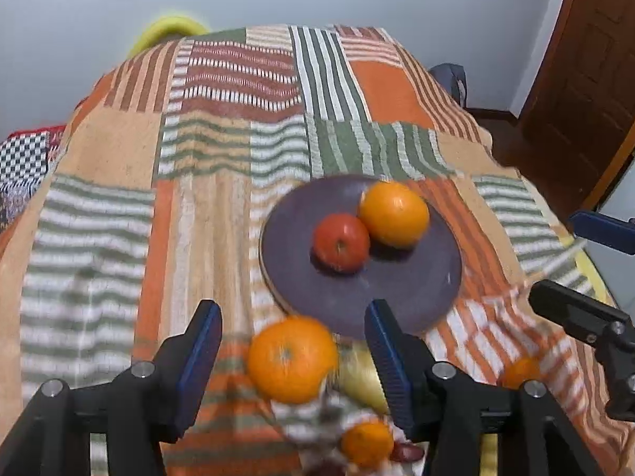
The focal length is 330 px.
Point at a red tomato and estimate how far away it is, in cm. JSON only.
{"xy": [339, 239], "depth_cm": 26.9}
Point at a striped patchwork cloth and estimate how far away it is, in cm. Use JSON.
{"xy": [142, 216], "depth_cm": 31.7}
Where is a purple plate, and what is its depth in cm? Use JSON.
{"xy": [419, 283], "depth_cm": 28.5}
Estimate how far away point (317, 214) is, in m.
0.33
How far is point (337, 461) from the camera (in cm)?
17.4
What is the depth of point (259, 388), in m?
0.20
